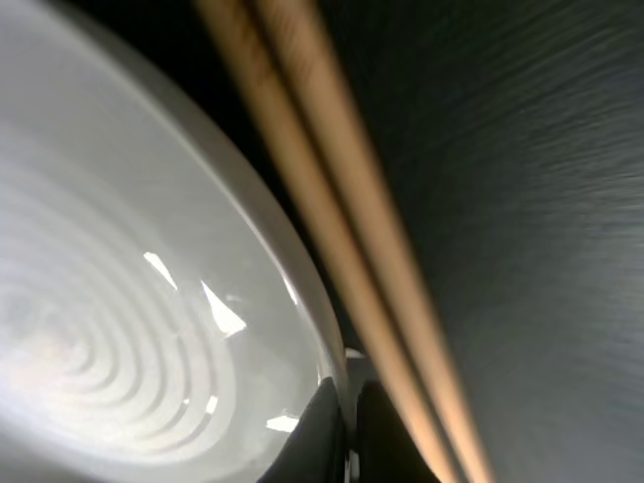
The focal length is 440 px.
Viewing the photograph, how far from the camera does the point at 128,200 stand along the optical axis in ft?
0.36

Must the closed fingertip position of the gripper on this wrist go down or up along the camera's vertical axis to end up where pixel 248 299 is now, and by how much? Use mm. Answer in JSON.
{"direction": "up", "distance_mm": 19}

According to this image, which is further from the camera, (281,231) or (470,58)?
(281,231)

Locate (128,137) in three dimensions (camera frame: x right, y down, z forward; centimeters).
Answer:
(-4.4, -2.3, 10.0)

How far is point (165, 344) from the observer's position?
0.428ft

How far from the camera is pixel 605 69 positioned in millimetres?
78

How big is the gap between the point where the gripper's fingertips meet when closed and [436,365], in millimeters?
36

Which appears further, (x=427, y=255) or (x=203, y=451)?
(x=203, y=451)

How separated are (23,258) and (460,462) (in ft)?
0.48

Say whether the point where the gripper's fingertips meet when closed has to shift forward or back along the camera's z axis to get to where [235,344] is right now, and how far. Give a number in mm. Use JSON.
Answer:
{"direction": "forward", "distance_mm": 27}

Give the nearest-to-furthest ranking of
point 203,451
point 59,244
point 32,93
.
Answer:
point 32,93
point 59,244
point 203,451

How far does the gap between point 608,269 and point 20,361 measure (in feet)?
0.59

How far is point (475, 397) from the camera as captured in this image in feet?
0.41

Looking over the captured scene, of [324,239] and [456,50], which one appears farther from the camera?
[324,239]

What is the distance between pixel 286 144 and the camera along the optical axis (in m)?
0.10

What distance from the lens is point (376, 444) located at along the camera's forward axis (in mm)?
64

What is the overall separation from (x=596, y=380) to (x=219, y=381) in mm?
106

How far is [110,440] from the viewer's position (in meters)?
0.16

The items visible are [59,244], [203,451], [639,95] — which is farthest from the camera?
[203,451]

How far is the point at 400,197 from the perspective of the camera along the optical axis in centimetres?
9.8

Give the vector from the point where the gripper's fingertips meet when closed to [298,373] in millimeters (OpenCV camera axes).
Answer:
(-11, 1, 22)

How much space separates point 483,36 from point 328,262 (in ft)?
0.19

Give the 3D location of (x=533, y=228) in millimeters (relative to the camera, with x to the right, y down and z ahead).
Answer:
(48, -3, 96)

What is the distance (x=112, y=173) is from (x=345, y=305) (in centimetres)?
6.5

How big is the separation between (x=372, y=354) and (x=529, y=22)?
8.4cm

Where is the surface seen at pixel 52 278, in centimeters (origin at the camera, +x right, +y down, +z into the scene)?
(-7.7, 1.1, 12.9)

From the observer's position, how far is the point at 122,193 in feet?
0.36
